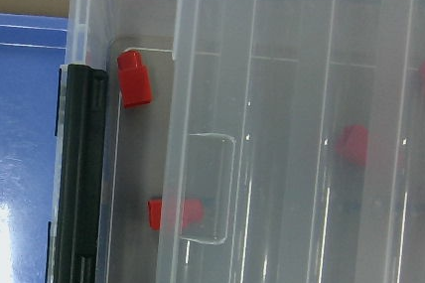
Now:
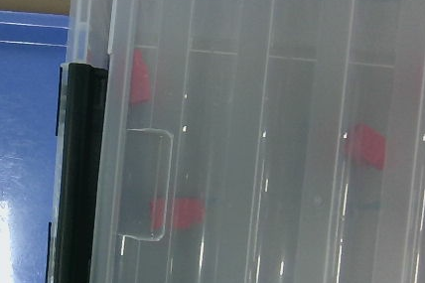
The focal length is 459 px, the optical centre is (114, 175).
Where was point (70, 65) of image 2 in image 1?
[70, 66]
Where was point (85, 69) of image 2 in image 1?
[84, 70]
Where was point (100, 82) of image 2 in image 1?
[99, 83]
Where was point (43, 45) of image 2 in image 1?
[42, 47]
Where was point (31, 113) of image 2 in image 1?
[30, 115]
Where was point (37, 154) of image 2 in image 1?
[36, 155]
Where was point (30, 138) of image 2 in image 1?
[29, 139]
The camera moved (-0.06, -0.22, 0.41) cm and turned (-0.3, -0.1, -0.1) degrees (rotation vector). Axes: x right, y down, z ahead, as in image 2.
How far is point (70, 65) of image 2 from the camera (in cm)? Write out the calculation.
Match in image 1: (70, 66)
Lens distortion: small
Without the rotation = (70, 66) rotated by (0.3, 0.1, 0.1) degrees = (71, 63)
Shift in y = 63 - 65 = -2 px, too small to triangulate
Depth ~ 34.6 cm
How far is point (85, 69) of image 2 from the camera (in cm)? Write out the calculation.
Match in image 1: (84, 70)
Lens distortion: small
Without the rotation = (84, 70) rotated by (0.3, 0.1, 0.1) degrees = (85, 67)
Shift in y = 67 - 69 = -2 px, too small to triangulate
Depth ~ 34.7 cm
